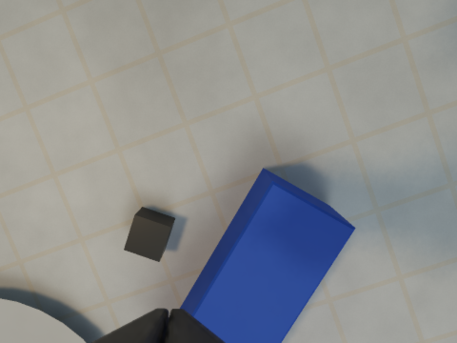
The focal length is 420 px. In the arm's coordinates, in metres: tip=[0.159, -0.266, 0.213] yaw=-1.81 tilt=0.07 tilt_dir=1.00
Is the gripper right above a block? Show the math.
Block: pixel (149, 233)
Going straight down, the gripper lands at: (201, 208)
Error right in the picture ≈ -0.035 m
Error up in the picture ≈ -0.014 m
Picture right, in the arm's axes = (cos(yaw), sin(yaw)) = (cos(-1.81), sin(-1.81)) = (-0.237, -0.972)
Picture up, in the arm's axes = (-sin(yaw), cos(yaw)) = (0.972, -0.237)
Move = error right × picture right + error up × picture up = -0.035 × (-0.237, -0.972) + (-0.014) × (0.972, -0.237) = (-0.005, 0.037) m
Goal = tip + move = (0.159, -0.266) + (-0.005, 0.037) = (0.154, -0.229) m
Length of the move = √((-0.005)² + 0.037²) = 0.037 m
Lined up (within 0.02 m)? 0.037 ≥ 0.02, so no
